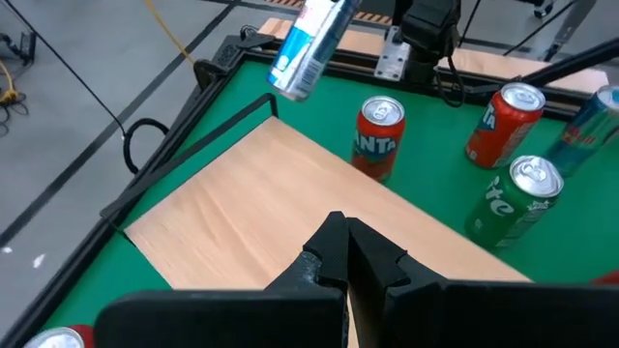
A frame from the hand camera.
Q1. Rotate the picture so its right edge becomes the top. Is the red can at (x=381, y=122) now above or below the green can at (x=523, y=189)?
A1. below

Q2. Always grabbing the leftmost remaining item in view, which of the green can at (x=523, y=189) or the red can at (x=381, y=122) gets picked second?
A2. the green can

Q3. In top-left-origin pixel coordinates, would checking whether the y of the green can at (x=523, y=189) is below the y of the blue-tab can at (x=323, y=20) numerically return true?
A3. no

Q4. If the photo is rotated 90 degrees clockwise, which ends up farther right: the blue-tab can at (x=323, y=20) or the green can at (x=523, y=189)?
A4. the blue-tab can

